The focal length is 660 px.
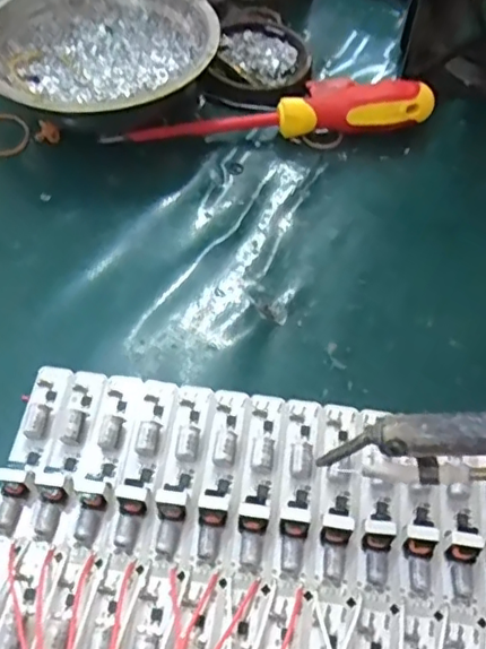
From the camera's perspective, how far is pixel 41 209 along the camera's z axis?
1.083 feet

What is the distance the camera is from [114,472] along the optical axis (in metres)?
0.255

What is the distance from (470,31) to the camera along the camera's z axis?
38.0 centimetres

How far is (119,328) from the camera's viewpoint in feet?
0.960

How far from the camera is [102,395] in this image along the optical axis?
0.893 ft

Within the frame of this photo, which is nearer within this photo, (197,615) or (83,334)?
(197,615)

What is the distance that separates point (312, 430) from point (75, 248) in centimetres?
14.6

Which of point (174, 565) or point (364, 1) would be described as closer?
point (174, 565)

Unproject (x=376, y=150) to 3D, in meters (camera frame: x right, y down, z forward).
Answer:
(0.073, -0.095, 0.361)

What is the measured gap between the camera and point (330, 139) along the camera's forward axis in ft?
1.199

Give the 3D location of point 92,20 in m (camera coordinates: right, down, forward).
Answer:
(-0.091, -0.183, 0.397)

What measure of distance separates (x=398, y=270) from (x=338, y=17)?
0.206 meters

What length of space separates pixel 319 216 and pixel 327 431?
0.386 ft

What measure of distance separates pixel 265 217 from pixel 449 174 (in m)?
0.105

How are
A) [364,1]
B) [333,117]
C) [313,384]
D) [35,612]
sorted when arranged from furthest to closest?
[364,1], [333,117], [313,384], [35,612]

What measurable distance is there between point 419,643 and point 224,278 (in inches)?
6.69

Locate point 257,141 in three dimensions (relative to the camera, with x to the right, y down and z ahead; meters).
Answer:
(0.008, -0.101, 0.366)

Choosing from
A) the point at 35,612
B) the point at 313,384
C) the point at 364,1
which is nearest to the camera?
the point at 35,612

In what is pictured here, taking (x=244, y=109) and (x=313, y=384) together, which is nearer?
(x=313, y=384)

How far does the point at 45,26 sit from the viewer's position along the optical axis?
0.388 meters

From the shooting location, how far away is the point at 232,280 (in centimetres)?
30.8

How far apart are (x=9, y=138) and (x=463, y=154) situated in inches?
9.81

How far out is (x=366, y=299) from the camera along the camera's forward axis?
0.304m
